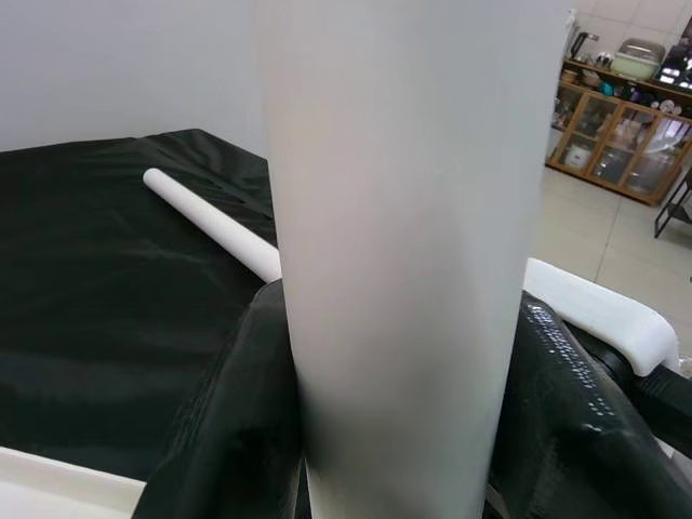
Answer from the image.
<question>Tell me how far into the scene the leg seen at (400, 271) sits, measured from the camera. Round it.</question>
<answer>2 inches</answer>
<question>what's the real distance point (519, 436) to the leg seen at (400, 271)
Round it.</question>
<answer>1 inch</answer>
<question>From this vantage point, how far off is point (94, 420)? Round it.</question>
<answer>11 inches</answer>
